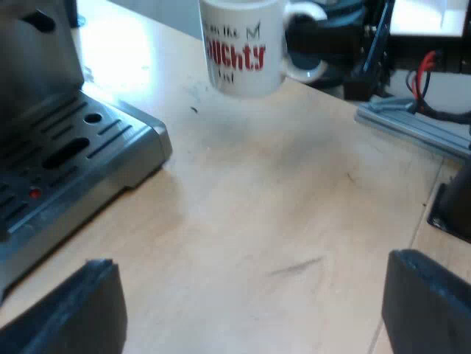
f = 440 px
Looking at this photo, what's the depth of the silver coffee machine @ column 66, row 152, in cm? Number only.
45.6
